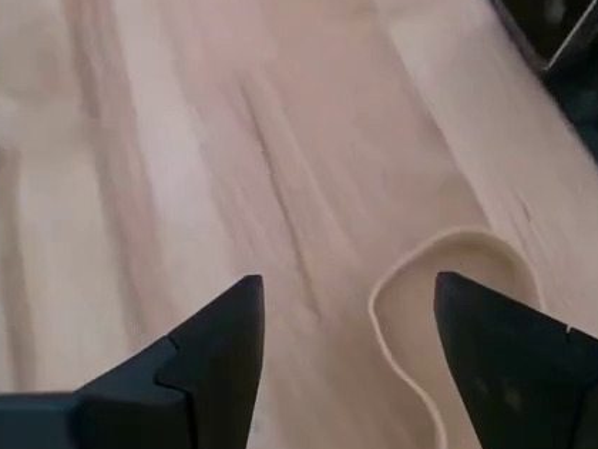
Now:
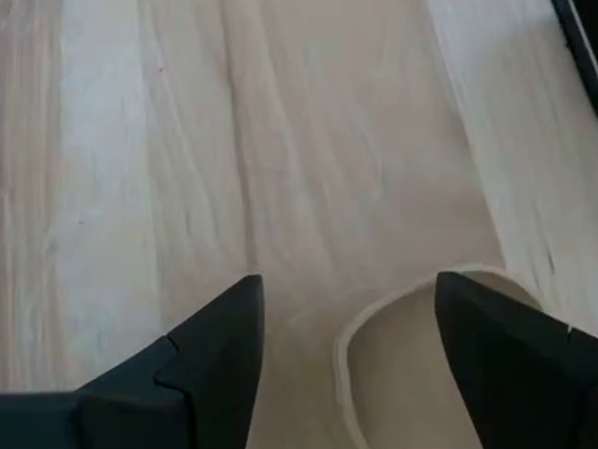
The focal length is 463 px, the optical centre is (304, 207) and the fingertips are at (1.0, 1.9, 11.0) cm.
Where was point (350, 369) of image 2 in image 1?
[383, 321]
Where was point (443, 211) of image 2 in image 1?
[433, 192]
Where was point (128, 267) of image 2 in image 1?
[217, 281]
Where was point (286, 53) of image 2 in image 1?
[294, 106]
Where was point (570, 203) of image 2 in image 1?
[536, 163]
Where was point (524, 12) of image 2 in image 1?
[472, 22]
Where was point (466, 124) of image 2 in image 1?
[438, 122]
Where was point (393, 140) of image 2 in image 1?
[385, 149]
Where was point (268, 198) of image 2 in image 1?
[302, 215]
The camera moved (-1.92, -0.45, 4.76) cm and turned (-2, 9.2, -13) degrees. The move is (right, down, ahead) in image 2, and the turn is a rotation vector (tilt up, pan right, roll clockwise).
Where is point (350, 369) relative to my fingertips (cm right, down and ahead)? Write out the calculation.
Match in image 1: (383, 321)
Lens distortion: small
With the camera's turn undone = (383, 321) rotated by (2, -9.2, 13) degrees = (283, 309)
Parallax in x = 283 - 350 = -67 px
Pixels from centre = 283 - 304 = -21 px
Depth = (focal length · move right - pixels from centre · move ahead) / parallax = (463 · (-1.92) - (-21) · 4.76) / (-67) = (-888.96 - (-99.96)) / (-67) = -789 / (-67) = 11.8 cm
Right of the camera = (x - centre x) · depth / focal length = (350 - 304) · 11.8 / 463 = 1.2 cm
Down from the camera = (y - centre y) · depth / focal length = (369 - 207) · 11.8 / 463 = 4.1 cm
Offset = (right, down, depth) - fingertips = (1.2, 4.1, 11.8) - (1.0, 1.9, 11.0) = (0.2, 2.2, 0.8) cm
Between the fingers? no
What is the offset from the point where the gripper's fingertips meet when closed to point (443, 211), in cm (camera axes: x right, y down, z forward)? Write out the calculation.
Match in image 1: (433, 192)
Lens distortion: small
With the camera's turn undone = (433, 192) rotated by (2, -9.2, 13) degrees = (358, 197)
Parallax in x = 358 - 443 = -85 px
Pixels from centre = 358 - 304 = 54 px
Depth = (focal length · move right - pixels from centre · move ahead) / parallax = (463 · (-1.92) - 54 · 4.76) / (-85) = (-888.96 - 257.04) / (-85) = -1146 / (-85) = 13.5 cm
Right of the camera = (x - centre x) · depth / focal length = (443 - 304) · 13.5 / 463 = 4.1 cm
Down from the camera = (y - centre y) · depth / focal length = (211 - 207) · 13.5 / 463 = 0.1 cm
Offset = (right, down, depth) - fingertips = (4.1, 0.1, 13.5) - (1.0, 1.9, 11.0) = (3.1, -1.8, 2.5) cm
Between the fingers? no
